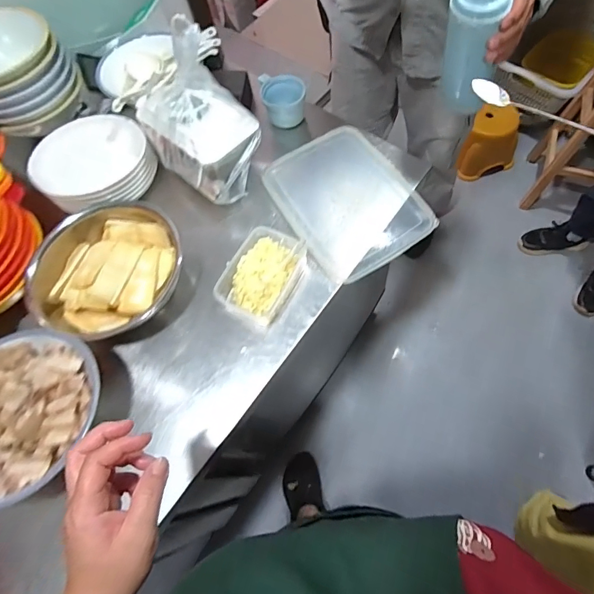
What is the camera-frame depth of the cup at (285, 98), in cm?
81.1
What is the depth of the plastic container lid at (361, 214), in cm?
74.1
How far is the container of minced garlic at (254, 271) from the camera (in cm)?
64.9
